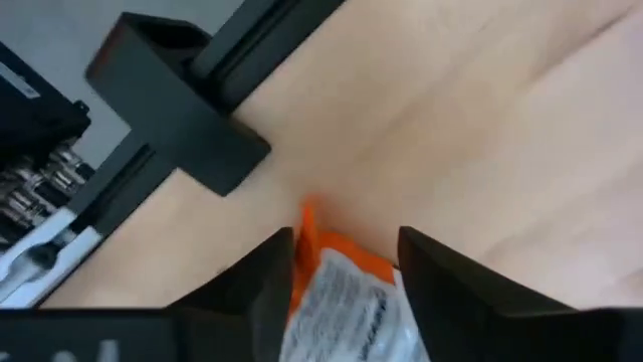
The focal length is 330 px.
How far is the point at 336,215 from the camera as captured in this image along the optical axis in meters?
0.12

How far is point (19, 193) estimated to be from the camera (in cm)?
12.8

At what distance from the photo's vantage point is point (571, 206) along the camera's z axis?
0.12 m

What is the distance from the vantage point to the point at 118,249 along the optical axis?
13.9cm

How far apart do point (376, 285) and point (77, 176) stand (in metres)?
0.12

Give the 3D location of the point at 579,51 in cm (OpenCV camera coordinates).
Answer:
(7.7, -3.9, 9.6)

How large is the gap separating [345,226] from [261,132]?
46 mm

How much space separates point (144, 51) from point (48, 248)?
0.298 feet

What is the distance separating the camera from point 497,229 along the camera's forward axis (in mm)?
122

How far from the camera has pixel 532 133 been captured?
0.349 ft

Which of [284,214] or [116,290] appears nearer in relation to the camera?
[284,214]

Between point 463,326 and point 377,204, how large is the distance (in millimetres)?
58

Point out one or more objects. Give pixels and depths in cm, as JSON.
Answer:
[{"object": "orange packet", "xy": [346, 292], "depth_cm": 10.6}]

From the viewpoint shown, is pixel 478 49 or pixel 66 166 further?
pixel 66 166

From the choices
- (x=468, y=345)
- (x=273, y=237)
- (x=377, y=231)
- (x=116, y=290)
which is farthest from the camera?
(x=116, y=290)

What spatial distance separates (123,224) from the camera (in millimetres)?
134

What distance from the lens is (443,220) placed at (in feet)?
0.40

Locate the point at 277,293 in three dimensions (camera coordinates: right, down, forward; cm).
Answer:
(-1.0, 2.6, 7.9)
